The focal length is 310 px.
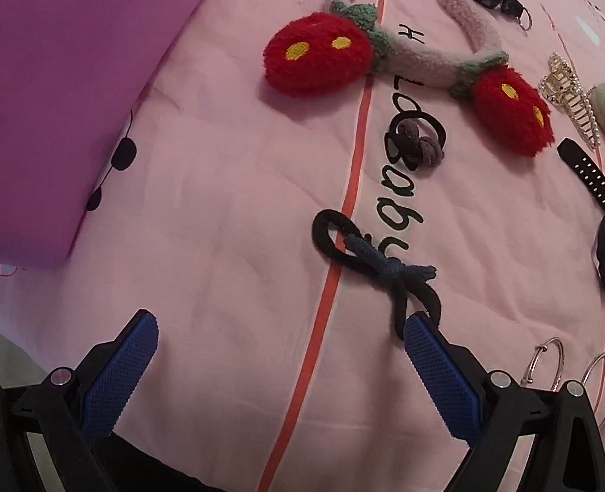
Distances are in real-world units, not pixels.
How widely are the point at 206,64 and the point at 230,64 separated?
0.016m

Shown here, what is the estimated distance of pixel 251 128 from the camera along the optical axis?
16.1 centimetres

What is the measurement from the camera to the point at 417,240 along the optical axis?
154 millimetres

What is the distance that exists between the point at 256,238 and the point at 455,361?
10.2cm

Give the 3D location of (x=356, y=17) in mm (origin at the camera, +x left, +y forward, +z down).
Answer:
(-36, 150, -140)

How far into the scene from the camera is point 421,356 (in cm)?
10.6

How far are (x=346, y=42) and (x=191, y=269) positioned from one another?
0.489 feet

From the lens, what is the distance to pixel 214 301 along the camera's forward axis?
13.8 centimetres

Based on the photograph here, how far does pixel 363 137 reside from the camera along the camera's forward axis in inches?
6.53

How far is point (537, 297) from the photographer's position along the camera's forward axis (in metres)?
0.150

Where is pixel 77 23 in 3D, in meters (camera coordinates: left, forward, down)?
(0.091, 0.075, -0.091)

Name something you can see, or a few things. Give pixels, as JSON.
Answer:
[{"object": "hair tie", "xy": [382, 267]}]

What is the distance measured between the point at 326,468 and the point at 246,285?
0.103m

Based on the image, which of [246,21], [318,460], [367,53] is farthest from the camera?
[246,21]

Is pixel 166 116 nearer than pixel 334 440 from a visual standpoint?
No

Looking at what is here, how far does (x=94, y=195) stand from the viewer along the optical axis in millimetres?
141

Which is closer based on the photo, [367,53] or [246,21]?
[367,53]

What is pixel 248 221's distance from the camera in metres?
0.147
